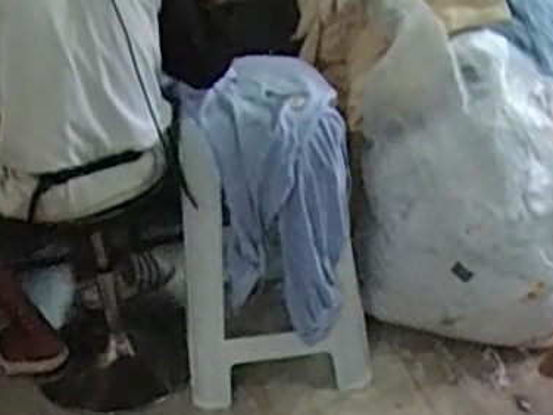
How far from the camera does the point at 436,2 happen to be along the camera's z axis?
2008 millimetres

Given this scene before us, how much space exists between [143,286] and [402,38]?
926mm

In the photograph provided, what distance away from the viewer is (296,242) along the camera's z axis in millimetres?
1651

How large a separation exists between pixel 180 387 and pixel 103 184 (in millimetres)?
516

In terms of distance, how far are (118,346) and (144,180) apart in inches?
17.76

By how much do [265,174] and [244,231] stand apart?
13.2cm

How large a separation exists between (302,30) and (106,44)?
28.95 inches

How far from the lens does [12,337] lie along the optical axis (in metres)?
2.099

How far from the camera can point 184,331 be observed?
191.2cm

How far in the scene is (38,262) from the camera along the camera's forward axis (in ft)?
7.354

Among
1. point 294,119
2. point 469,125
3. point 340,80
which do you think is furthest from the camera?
point 340,80

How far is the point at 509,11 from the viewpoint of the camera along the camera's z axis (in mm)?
1884

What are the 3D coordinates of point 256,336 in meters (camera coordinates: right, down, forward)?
(-0.041, 0.268, 1.784)

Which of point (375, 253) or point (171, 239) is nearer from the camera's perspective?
point (375, 253)

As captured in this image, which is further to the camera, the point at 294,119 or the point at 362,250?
the point at 362,250

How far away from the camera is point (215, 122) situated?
64.17 inches

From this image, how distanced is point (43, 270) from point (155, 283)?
31.1 centimetres

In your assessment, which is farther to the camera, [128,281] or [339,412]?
[128,281]

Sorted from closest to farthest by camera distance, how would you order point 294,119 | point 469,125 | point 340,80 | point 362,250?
1. point 294,119
2. point 469,125
3. point 362,250
4. point 340,80

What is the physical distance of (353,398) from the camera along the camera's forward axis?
5.989ft

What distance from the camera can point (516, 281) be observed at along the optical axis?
180.9 cm

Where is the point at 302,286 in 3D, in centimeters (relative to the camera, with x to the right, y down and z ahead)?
(5.0, 15.2, 165.5)

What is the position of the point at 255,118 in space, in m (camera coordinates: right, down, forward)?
(-0.041, -0.173, 1.663)
